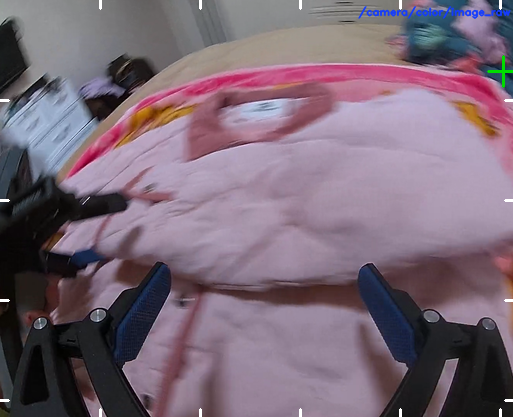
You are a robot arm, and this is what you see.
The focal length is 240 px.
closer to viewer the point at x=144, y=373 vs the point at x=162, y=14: The point at x=144, y=373.
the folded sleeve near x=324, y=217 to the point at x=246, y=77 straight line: 52 centimetres.
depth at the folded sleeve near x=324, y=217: 15 centimetres.
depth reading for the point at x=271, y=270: 16 centimetres.
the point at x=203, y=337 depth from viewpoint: 16 centimetres.
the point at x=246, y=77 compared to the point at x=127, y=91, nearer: The point at x=246, y=77.
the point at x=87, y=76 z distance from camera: 143 centimetres.
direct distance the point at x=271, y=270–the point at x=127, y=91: 191 centimetres.
